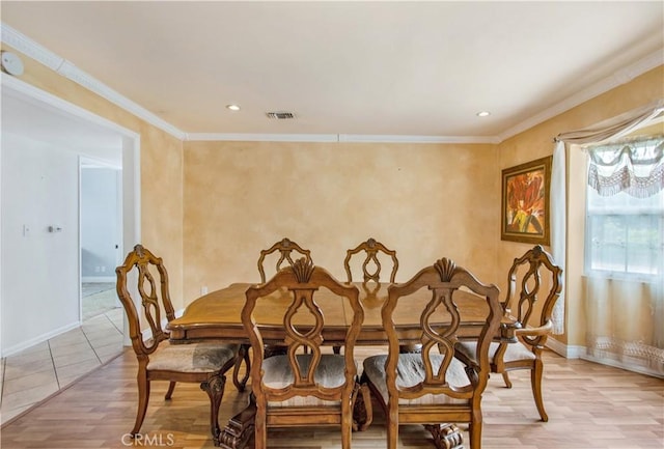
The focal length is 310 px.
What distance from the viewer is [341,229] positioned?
418 centimetres

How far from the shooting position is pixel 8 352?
10.1 ft

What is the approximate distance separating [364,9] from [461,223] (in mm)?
3190

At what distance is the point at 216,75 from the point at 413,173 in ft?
8.86

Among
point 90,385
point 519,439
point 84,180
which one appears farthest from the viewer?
point 84,180

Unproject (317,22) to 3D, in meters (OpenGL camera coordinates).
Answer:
(-0.08, 1.17, -1.79)

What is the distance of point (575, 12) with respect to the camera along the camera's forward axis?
5.56 feet

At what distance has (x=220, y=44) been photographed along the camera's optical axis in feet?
6.57

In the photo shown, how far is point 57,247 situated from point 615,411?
5569 millimetres

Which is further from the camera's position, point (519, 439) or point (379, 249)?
point (379, 249)

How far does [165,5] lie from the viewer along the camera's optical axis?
1650mm

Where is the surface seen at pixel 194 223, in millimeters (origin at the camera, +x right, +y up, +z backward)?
(-1840, 14, -4148)

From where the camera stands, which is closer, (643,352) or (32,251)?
(643,352)

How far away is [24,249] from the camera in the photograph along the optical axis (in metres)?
3.33

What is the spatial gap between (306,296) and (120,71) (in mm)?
2350

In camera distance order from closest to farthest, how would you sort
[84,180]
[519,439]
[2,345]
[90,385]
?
[519,439], [90,385], [2,345], [84,180]

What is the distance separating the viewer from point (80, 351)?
10.3 ft

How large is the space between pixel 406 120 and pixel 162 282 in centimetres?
291

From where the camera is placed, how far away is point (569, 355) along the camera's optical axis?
9.76 ft

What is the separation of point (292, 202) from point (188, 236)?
146 cm

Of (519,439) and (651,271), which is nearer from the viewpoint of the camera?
(519,439)

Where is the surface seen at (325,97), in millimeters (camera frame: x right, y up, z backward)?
(-63, 1177, -2883)

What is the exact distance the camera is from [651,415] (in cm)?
211
